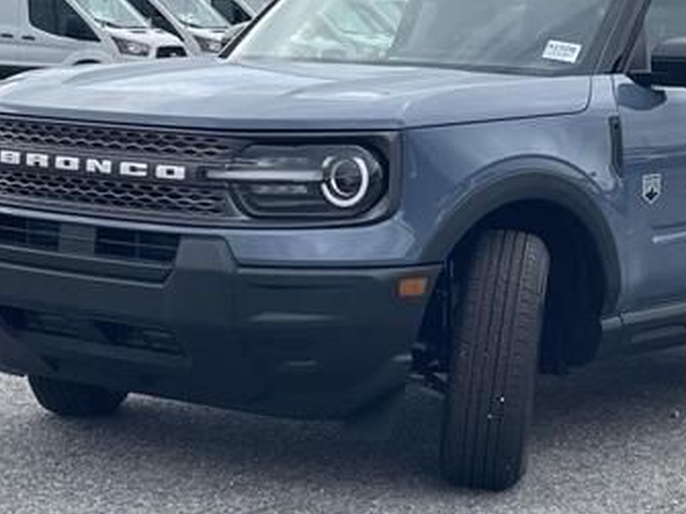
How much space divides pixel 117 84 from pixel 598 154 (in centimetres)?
150

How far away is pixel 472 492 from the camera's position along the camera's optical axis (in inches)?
234

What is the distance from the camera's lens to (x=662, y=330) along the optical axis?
260 inches

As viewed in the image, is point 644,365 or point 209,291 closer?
point 209,291

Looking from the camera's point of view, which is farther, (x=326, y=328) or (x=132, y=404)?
(x=132, y=404)

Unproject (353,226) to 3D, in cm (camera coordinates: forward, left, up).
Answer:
(559, -3, 9)

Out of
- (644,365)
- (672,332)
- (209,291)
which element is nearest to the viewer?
(209,291)

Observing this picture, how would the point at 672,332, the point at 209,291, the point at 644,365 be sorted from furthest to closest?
the point at 644,365 > the point at 672,332 > the point at 209,291

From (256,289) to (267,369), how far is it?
251 millimetres

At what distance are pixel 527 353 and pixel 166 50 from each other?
22.3 metres

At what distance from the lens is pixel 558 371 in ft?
21.3

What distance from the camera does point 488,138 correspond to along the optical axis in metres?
5.87

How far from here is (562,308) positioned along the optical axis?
641 centimetres

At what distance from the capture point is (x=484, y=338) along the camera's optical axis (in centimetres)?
578

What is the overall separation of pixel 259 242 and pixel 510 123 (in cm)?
92

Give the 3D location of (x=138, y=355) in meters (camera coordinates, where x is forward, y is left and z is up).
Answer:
(5.80, 0.58, -0.28)

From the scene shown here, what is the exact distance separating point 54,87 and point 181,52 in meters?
22.4

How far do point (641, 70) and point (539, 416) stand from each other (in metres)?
1.35

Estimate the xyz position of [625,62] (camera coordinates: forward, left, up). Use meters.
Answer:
(6.51, -0.92, 0.63)

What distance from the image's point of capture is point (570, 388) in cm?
772

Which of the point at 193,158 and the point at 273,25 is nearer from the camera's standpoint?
the point at 193,158

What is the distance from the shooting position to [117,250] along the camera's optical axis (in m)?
5.75

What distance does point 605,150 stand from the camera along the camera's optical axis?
6277 millimetres
